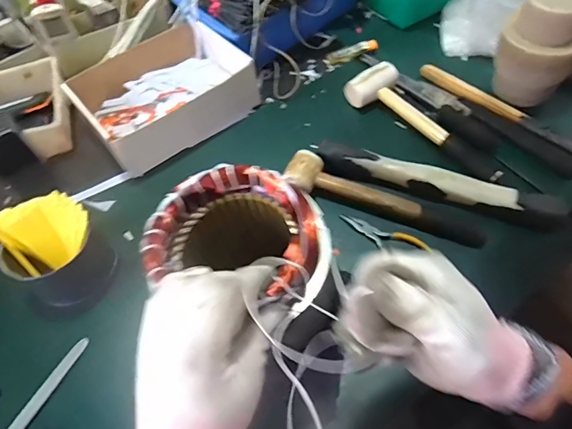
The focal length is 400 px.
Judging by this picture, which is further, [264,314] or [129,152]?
[129,152]

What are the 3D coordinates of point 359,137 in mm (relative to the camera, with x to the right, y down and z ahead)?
(118, -124, 640)

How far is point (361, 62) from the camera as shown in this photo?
2.304 ft

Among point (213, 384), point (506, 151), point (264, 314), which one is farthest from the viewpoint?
point (506, 151)

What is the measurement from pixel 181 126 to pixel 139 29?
25.3cm

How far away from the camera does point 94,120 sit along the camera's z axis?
565mm

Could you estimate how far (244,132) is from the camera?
65.1 cm

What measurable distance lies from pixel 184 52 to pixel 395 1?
0.392 metres

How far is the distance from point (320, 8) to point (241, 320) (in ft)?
1.953

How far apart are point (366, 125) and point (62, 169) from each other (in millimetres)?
470

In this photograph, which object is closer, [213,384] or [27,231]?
[213,384]

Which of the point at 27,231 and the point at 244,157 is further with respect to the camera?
the point at 244,157

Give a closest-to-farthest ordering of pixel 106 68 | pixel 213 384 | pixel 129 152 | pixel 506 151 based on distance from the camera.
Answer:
pixel 213 384
pixel 506 151
pixel 129 152
pixel 106 68

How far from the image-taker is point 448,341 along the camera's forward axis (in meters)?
0.228

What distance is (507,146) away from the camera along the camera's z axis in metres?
0.547

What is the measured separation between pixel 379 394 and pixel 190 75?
1.954 ft

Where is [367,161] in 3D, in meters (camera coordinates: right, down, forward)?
(0.110, -0.070, 0.532)

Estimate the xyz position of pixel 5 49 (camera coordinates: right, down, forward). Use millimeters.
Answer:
(-500, -296, 749)

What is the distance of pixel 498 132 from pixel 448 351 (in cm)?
43.6

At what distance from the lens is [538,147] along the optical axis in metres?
0.540

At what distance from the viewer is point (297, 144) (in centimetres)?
63.6

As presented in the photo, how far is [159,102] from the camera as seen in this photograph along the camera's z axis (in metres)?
0.658

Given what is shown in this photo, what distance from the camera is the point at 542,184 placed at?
51.5 centimetres
